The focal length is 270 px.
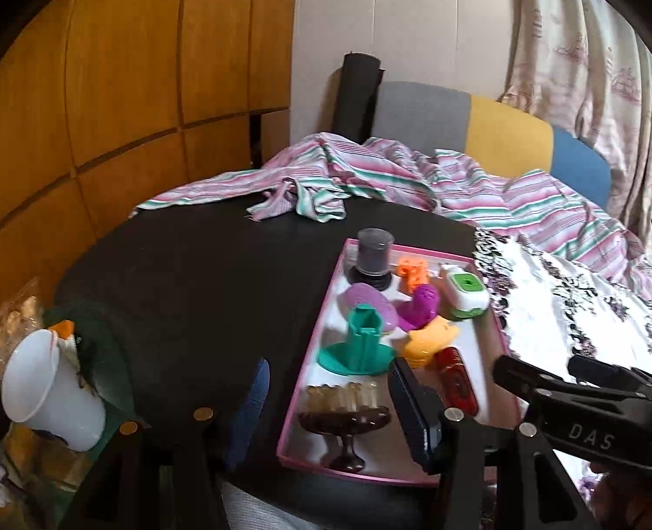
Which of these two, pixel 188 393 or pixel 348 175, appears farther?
pixel 348 175

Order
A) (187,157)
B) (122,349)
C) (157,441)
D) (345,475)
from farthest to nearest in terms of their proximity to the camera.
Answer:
1. (187,157)
2. (122,349)
3. (345,475)
4. (157,441)

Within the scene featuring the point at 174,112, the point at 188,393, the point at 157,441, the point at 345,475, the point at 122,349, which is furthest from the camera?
the point at 174,112

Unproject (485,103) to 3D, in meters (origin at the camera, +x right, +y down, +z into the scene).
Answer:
(0.613, -0.651, 0.764)

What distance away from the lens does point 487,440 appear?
58 millimetres

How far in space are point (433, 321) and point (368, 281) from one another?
0.319 feet

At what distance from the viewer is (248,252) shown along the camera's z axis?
1.270 feet

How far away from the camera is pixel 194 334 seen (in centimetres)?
26.0

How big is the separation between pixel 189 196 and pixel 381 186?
0.447m

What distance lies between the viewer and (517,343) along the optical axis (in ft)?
0.814

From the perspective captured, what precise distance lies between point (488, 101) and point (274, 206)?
95.3 cm

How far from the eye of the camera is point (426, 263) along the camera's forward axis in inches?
13.34

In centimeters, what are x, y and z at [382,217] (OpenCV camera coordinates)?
(10.7, -9.1, 49.4)

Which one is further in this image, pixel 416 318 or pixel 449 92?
pixel 449 92

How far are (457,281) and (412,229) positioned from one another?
204 mm

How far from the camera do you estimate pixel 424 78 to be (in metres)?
0.939

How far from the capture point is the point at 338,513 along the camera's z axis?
12.9cm

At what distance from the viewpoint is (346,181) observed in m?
0.571

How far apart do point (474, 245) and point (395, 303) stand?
23.8cm

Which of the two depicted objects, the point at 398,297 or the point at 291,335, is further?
the point at 398,297

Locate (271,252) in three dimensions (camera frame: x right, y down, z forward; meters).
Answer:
(-0.080, -0.018, 0.387)

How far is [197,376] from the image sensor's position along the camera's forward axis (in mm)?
218

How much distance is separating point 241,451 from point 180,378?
19.4 centimetres
